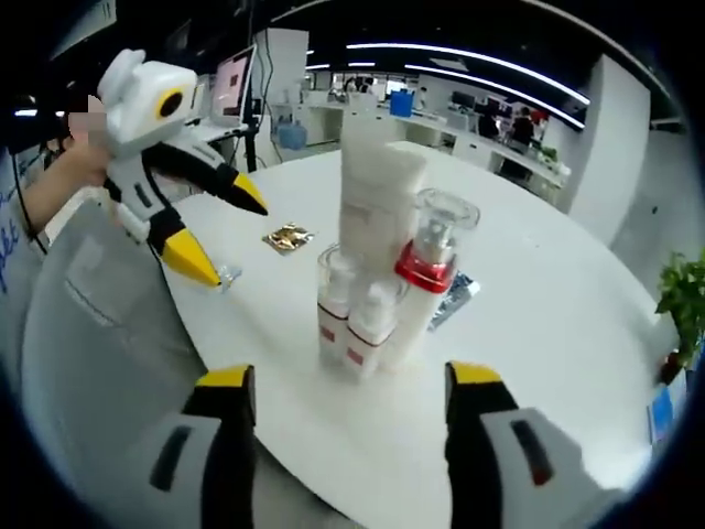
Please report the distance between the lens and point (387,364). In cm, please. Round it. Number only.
20
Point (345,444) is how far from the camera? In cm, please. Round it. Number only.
15
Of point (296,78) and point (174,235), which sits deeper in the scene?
point (296,78)
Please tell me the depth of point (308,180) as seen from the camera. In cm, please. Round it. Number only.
54
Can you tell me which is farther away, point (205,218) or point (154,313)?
point (205,218)
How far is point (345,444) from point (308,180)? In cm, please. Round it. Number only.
53
